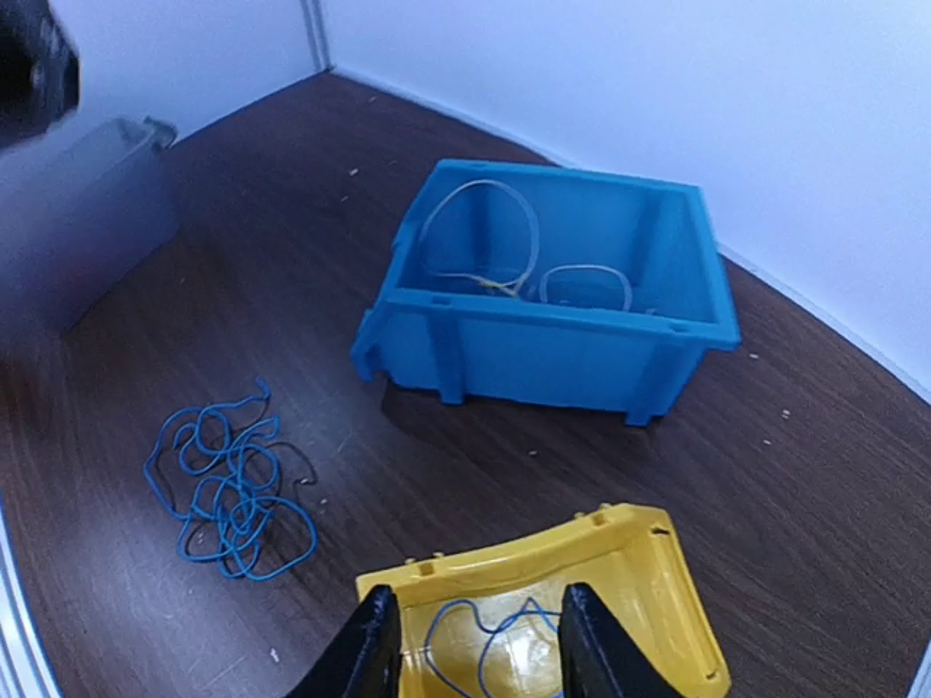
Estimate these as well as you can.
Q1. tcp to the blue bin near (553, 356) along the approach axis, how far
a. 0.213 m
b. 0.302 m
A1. a

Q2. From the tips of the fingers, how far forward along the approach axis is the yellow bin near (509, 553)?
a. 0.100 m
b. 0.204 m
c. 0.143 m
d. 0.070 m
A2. a

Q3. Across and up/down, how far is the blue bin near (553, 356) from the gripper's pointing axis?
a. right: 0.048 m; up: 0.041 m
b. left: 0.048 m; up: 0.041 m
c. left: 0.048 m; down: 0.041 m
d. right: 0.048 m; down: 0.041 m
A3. d

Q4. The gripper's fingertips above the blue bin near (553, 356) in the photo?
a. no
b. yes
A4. a

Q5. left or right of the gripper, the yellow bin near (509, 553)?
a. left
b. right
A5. b

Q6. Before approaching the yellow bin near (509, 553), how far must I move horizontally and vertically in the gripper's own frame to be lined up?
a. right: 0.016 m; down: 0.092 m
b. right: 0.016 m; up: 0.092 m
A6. a

